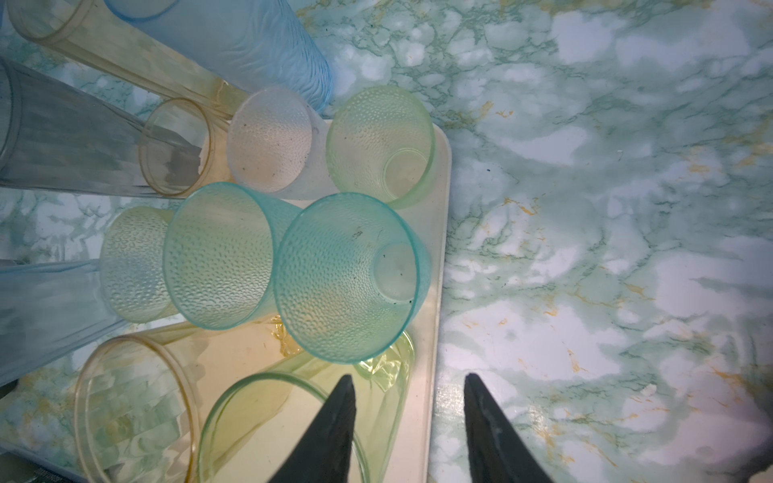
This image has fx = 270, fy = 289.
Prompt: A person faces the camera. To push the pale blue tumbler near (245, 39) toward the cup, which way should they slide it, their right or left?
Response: Left

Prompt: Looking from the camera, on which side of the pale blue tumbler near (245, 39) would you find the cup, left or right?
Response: Right

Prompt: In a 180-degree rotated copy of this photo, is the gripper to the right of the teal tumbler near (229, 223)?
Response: No

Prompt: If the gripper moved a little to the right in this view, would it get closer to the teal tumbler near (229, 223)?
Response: No

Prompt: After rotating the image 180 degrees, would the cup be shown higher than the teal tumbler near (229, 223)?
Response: No

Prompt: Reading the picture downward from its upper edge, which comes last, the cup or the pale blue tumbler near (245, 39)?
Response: The cup

